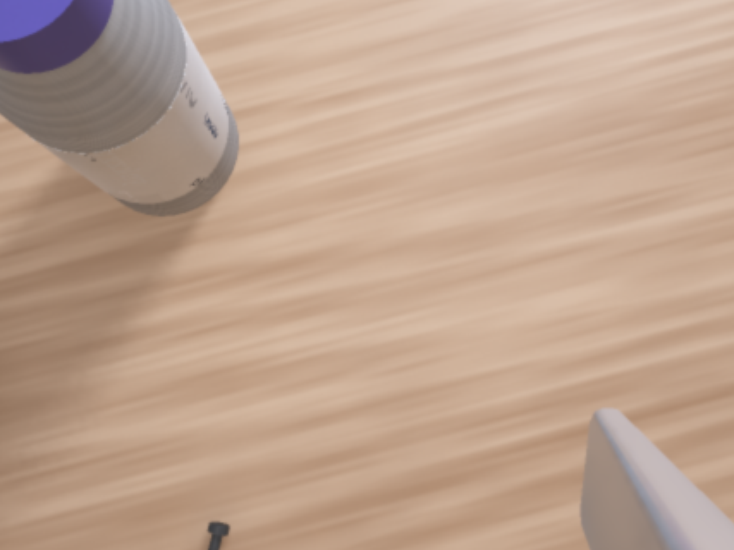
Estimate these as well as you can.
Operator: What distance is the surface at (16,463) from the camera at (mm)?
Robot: 222 mm
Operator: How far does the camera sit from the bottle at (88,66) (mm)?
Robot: 151 mm
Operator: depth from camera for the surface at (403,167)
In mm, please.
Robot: 231 mm
